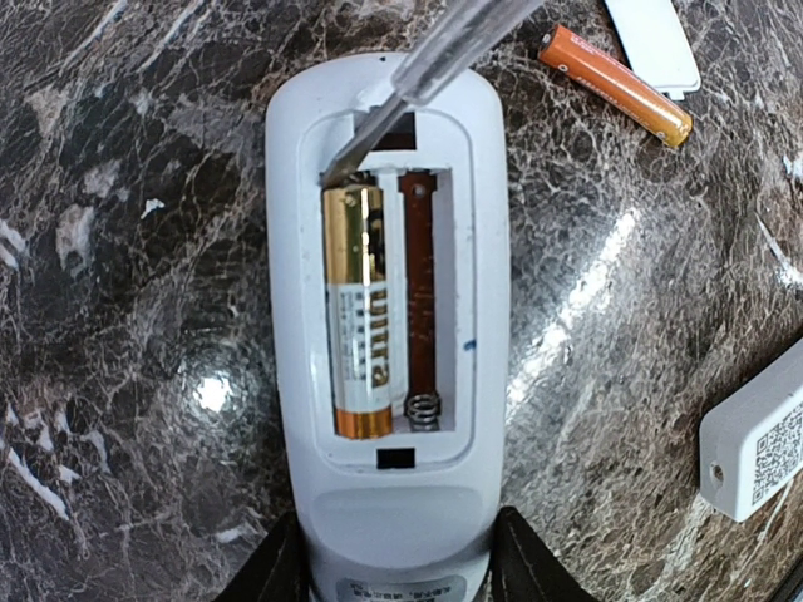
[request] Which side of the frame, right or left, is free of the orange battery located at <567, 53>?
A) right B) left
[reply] B
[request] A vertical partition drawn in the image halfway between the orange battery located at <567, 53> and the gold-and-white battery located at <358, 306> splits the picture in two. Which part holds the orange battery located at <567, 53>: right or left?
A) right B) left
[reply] A
